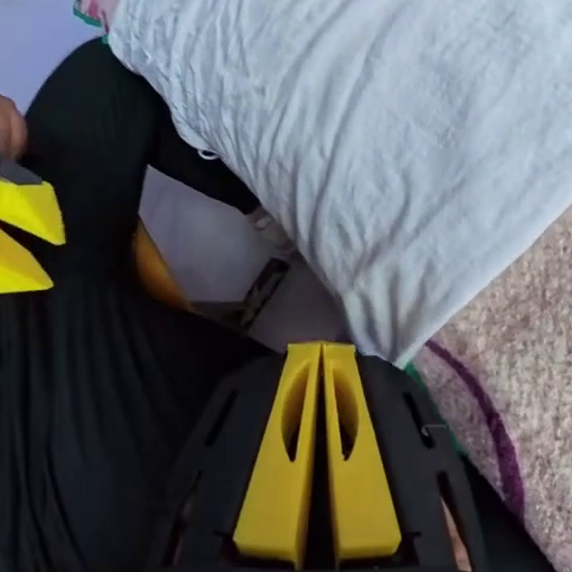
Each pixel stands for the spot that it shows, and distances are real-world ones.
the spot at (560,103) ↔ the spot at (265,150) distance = 0.15 m
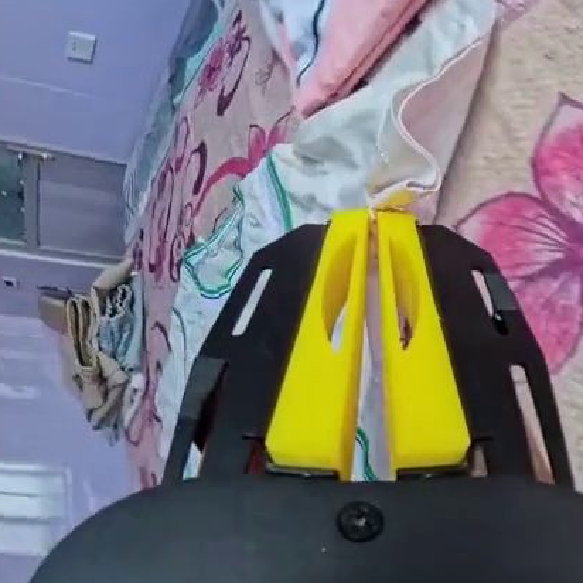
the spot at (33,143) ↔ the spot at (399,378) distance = 1.92 m
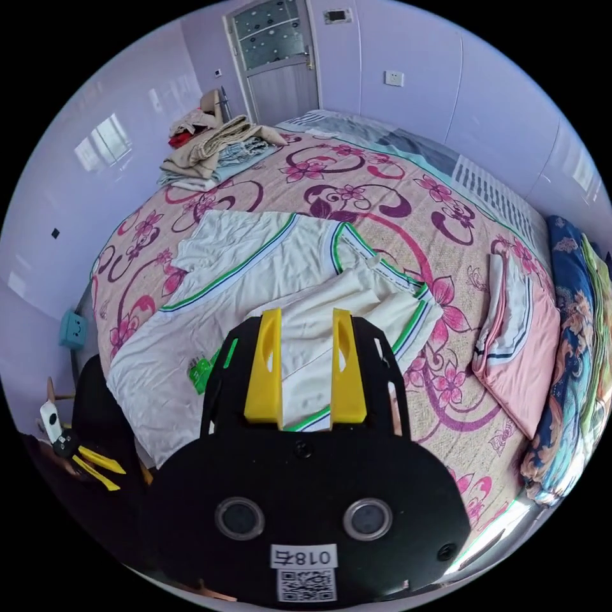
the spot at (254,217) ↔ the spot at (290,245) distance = 0.14 m
